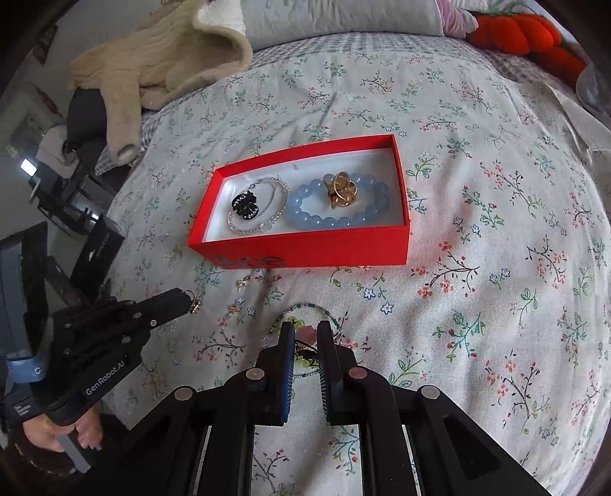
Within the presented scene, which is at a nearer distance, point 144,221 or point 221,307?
point 221,307

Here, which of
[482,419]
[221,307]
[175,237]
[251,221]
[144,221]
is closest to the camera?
[482,419]

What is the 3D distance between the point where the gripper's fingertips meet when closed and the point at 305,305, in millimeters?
60

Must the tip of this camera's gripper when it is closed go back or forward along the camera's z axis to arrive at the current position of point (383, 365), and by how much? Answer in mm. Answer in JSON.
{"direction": "forward", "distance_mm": 22}

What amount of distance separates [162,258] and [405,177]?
307 mm

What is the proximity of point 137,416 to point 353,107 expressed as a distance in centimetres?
51.4

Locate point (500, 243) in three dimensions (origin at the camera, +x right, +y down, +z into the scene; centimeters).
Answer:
(16.8, -2.2, 15.3)

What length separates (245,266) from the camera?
0.218m

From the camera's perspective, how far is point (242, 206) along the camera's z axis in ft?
0.651

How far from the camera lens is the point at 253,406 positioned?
0.067 meters

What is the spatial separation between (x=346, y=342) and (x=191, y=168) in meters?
0.356

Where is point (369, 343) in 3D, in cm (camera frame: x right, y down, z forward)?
(4.6, 5.6, 16.3)

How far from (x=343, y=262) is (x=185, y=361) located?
0.606 feet

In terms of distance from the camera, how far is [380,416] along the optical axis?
5.7cm

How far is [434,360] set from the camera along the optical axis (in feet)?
0.474

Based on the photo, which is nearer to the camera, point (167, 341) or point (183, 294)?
point (183, 294)

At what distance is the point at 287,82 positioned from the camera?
1.107 ft

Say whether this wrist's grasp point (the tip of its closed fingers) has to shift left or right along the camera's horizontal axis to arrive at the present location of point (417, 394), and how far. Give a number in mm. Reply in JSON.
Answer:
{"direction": "right", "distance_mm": 37}

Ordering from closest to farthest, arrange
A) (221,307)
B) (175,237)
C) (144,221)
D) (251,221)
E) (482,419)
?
(482,419)
(251,221)
(221,307)
(175,237)
(144,221)

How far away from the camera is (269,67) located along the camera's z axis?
345 mm

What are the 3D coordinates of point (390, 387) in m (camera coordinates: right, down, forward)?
(0.029, 0.041, 0.070)

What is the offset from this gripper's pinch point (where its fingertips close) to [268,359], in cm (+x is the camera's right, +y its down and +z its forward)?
(-1.7, 0.0, -4.0)

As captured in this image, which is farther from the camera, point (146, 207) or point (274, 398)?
point (146, 207)

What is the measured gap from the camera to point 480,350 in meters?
0.135

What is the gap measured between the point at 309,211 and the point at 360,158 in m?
0.064

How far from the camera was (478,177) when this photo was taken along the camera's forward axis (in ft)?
0.590

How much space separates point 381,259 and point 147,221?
361 millimetres
